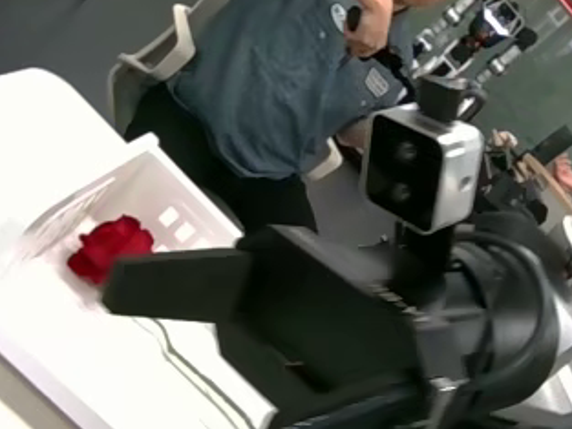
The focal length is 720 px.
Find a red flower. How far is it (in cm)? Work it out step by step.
Location: (114, 232)
Opposite edges: (74, 271), (141, 226)
Size in the image = √((141 - 74)² + (271 - 226)²) = 81 px
Actual size ≈ 7.7 cm
Depth = focal length · actual size / size in the image = 720 · 7.7 / 81 = 68.4 cm
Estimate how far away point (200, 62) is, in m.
1.43
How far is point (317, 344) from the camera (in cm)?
28.2
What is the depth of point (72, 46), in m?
2.74
